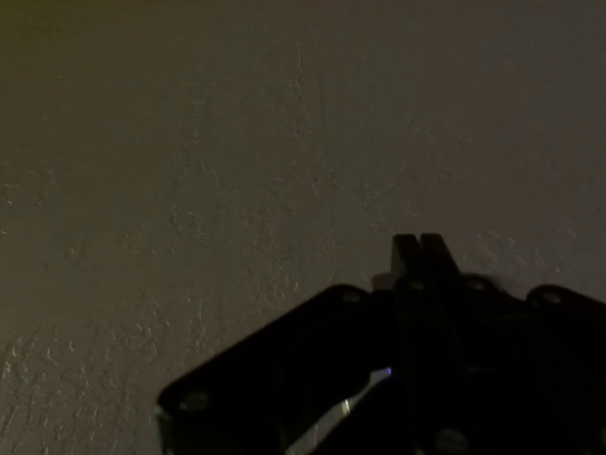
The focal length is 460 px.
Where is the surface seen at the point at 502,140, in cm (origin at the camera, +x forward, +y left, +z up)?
(27.7, -12.3, 5.4)

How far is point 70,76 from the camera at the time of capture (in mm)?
483

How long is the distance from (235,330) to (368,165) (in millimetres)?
130

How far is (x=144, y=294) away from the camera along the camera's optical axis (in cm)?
26.3

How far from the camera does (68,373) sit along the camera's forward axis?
240 millimetres

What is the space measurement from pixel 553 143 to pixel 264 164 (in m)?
0.182

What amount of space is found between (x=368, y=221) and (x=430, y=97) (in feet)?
0.404

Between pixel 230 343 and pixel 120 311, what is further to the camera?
pixel 120 311

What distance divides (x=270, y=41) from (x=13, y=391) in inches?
13.46

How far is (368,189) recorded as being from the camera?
276 millimetres

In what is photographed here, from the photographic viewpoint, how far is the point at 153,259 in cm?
28.0

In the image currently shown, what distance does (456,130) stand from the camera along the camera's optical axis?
29.4 cm

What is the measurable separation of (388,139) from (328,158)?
1.64 inches

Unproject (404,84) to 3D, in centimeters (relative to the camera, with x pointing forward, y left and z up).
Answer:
(34.1, -7.6, 10.6)

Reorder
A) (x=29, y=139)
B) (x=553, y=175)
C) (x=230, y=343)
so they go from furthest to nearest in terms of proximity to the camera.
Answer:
(x=29, y=139)
(x=553, y=175)
(x=230, y=343)

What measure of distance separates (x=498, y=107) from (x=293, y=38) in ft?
0.704

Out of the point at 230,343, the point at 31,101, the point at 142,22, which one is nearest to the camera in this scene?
the point at 230,343

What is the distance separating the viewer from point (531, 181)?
9.81 inches

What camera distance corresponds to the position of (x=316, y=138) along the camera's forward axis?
32.2 cm

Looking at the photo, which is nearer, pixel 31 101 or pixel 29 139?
pixel 29 139

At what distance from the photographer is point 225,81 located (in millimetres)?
408

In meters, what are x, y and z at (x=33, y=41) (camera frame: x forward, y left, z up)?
(0.566, 0.312, 0.217)

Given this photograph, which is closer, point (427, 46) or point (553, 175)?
point (553, 175)
